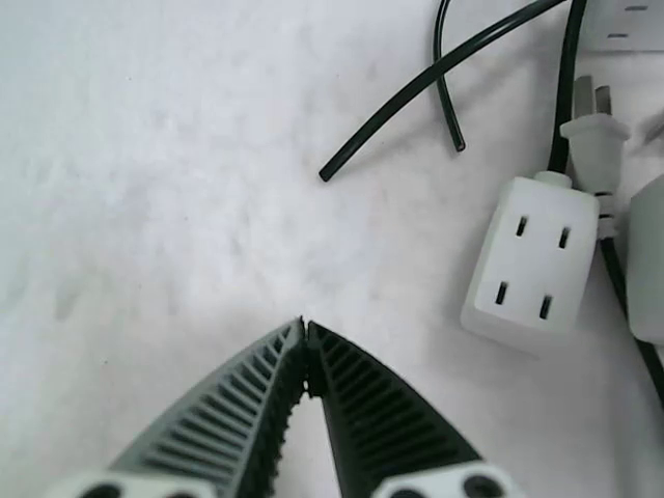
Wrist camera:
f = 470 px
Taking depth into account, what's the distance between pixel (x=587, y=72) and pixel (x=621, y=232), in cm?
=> 5.2 cm
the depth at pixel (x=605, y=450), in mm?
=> 122 mm
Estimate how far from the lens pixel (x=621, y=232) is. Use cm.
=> 13.5 cm
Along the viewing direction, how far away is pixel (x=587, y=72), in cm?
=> 14.9 cm
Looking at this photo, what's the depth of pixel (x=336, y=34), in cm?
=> 16.5 cm
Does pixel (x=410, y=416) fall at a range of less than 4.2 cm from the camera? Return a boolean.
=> False
